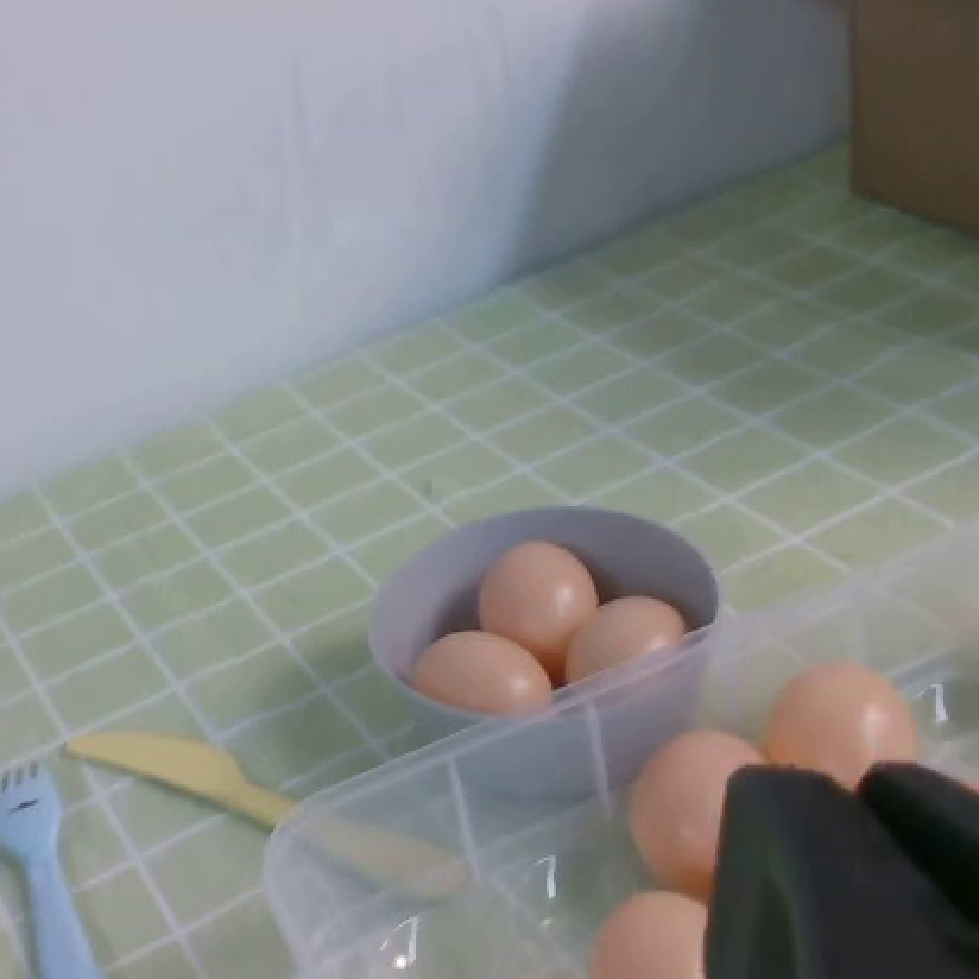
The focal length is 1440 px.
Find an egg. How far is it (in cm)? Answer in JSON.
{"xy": [683, 782], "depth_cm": 41.2}
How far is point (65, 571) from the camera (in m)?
0.667
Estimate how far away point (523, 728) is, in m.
0.422
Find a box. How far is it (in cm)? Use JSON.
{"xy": [946, 53], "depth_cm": 70.4}
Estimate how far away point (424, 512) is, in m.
0.640
